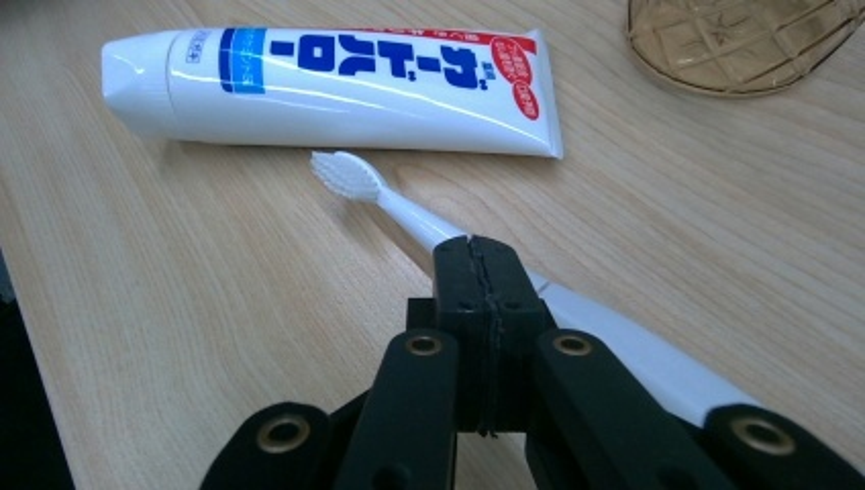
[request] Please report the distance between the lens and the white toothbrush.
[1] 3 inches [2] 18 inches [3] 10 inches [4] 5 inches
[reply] 4
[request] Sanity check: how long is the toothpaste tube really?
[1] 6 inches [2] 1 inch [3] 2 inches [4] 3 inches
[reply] 1
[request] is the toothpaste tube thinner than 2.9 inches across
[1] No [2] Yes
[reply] 2
